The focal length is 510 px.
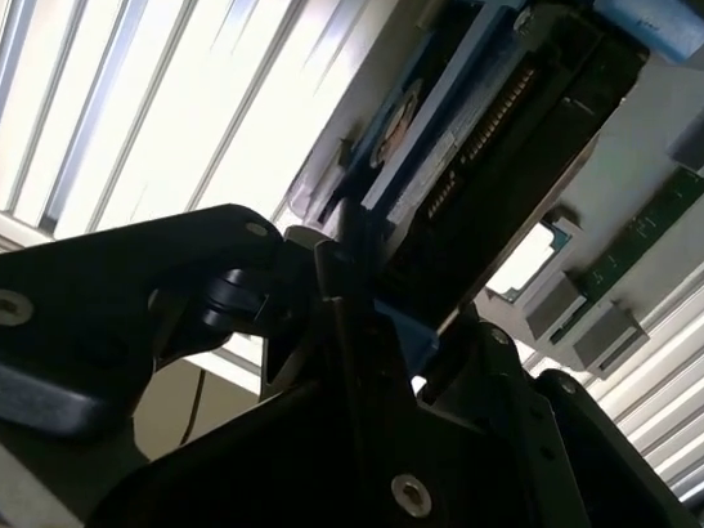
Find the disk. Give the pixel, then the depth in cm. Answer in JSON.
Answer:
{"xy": [478, 159], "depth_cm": 11.3}

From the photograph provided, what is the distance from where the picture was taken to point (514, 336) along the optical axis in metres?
0.28

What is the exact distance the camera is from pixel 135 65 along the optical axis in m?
0.24

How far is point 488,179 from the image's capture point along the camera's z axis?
0.370ft

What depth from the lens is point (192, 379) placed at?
318mm

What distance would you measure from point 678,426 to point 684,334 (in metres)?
0.08

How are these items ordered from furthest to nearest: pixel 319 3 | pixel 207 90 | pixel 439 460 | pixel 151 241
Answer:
pixel 207 90 > pixel 319 3 > pixel 151 241 > pixel 439 460

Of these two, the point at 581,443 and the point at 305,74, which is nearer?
the point at 581,443

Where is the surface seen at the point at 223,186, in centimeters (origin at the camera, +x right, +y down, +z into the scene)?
(-6.5, -4.0, 26.3)

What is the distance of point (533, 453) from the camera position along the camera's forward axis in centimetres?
8.1

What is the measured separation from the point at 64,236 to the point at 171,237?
219 millimetres

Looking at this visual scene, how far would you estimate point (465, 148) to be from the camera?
4.47 inches

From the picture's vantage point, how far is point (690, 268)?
0.27m

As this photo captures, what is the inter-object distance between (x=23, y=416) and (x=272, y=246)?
0.06m

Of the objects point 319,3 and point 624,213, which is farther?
point 624,213

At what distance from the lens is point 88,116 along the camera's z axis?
0.821ft

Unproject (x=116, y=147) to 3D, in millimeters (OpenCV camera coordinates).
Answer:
(-116, -58, 256)

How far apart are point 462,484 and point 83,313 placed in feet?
0.20
